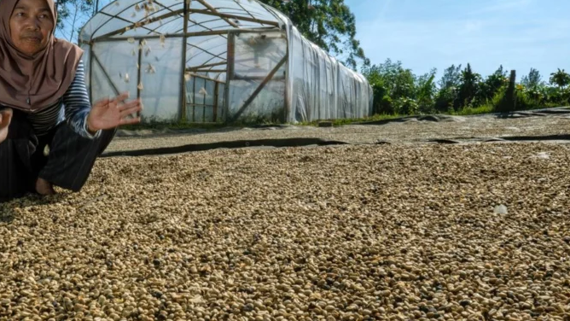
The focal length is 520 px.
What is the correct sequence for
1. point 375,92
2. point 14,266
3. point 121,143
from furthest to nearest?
point 375,92
point 121,143
point 14,266

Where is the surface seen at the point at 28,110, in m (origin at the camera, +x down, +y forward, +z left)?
(-0.21, 2.10, 1.08)

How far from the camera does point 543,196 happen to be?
2.26 meters

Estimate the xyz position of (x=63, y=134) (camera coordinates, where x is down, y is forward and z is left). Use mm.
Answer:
(-112, 2171, 954)

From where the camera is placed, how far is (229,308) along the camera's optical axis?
130 cm

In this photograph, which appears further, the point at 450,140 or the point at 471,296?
the point at 450,140

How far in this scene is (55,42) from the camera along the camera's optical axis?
6.92 ft

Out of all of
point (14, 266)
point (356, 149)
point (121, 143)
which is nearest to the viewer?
point (14, 266)

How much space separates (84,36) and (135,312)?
31.4 ft

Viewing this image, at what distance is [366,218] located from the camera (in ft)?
6.58

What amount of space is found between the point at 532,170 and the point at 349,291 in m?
1.71

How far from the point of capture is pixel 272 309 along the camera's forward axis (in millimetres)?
1306

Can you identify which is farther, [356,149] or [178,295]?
[356,149]

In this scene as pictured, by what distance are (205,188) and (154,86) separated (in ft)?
25.6

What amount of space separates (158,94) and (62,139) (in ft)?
26.1

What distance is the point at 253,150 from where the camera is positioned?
151 inches

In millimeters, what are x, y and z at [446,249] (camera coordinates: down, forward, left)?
(272, 1682, -493)

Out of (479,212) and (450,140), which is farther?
(450,140)

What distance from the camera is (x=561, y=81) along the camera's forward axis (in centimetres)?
1403

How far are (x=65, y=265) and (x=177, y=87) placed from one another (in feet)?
28.5

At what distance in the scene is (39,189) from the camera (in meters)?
2.34

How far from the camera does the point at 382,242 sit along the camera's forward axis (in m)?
1.74

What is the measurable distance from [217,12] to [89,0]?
10.9m
